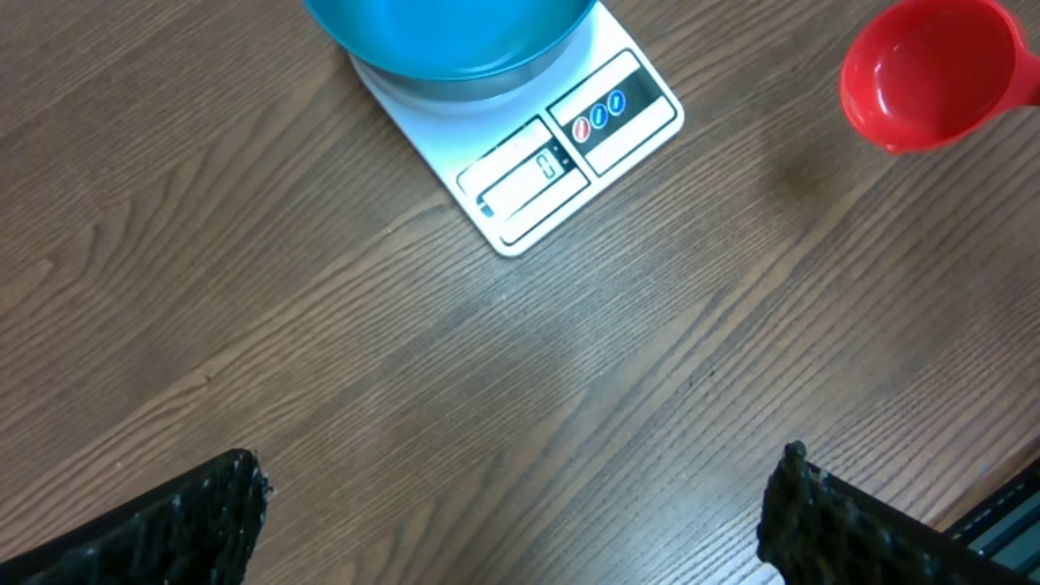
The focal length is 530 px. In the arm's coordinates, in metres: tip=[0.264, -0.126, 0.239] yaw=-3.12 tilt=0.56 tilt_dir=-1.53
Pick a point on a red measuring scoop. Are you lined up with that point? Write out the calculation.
Red measuring scoop: pixel (940, 67)
Spot straight below the gripper: (524, 386)
Error right in the picture ≈ 0.186 m
Error up in the picture ≈ 0.150 m
Picture right, in the arm's axes = (cos(yaw), sin(yaw)) = (cos(-3.12), sin(-3.12)) = (-1.000, -0.022)
Picture up, in the arm's axes = (-sin(yaw), cos(yaw)) = (0.022, -1.000)
Move = error right · picture right + error up · picture up = 0.186 · (-1.000, -0.022) + 0.150 · (0.022, -1.000) = (-0.183, -0.154) m
Target = tip + move = (0.264, -0.126) + (-0.183, -0.154) = (0.081, -0.280) m
Length of the move = √((-0.183)² + (-0.154)²) = 0.239 m
Lined up (within 0.02 m)? 0.239 ≥ 0.02, so no
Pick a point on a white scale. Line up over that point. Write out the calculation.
White scale: pixel (528, 148)
Spot straight below the gripper: (524, 386)
Error right in the picture ≈ 0.002 m
Error up in the picture ≈ 0.150 m
Picture right, in the arm's axes = (cos(yaw), sin(yaw)) = (cos(-3.12), sin(-3.12)) = (-1.000, -0.022)
Picture up, in the arm's axes = (-sin(yaw), cos(yaw)) = (0.022, -1.000)
Move = error right · picture right + error up · picture up = 0.002 · (-1.000, -0.022) + 0.150 · (0.022, -1.000) = (0.001, -0.150) m
Target = tip + move = (0.264, -0.126) + (0.001, -0.150) = (0.265, -0.276) m
Length of the move = √(0.001² + (-0.150)²) = 0.150 m
Already lined up (within 0.02 m)? 0.150 ≥ 0.02, so no
